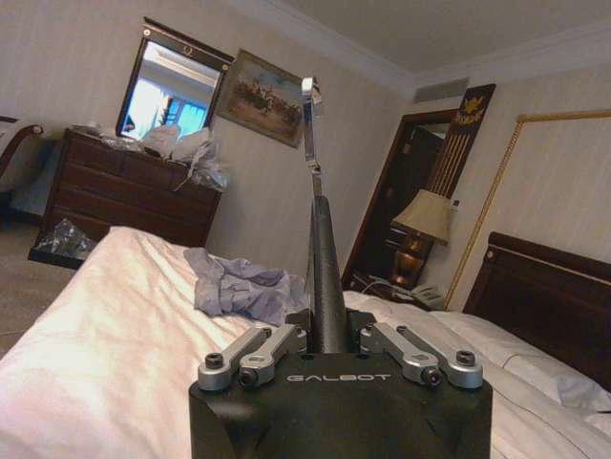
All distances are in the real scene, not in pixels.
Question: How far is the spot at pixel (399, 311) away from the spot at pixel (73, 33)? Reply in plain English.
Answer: A straight line from the spot at pixel (399, 311) to the spot at pixel (73, 33) would be 320.0 centimeters long.

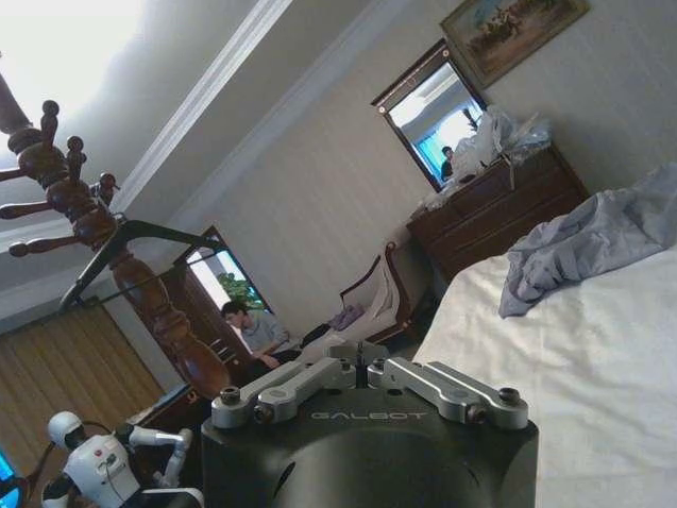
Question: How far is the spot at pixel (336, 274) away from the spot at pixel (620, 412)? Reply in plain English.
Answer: A straight line from the spot at pixel (336, 274) to the spot at pixel (620, 412) would be 381.3 centimeters long.

